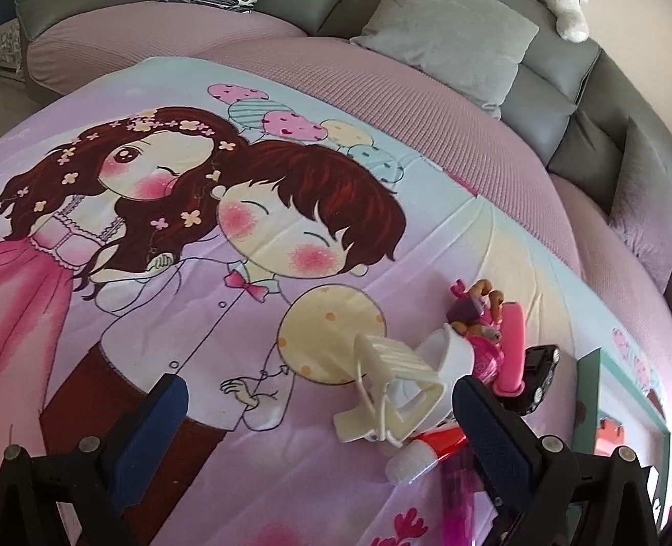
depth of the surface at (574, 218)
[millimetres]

566 millimetres

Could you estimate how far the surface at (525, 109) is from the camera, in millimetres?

676 millimetres

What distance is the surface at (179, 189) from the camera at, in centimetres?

18.9 centimetres

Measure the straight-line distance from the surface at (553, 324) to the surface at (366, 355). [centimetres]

22.9 centimetres

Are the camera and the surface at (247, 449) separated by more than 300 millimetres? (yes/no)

no

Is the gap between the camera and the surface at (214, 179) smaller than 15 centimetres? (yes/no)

no

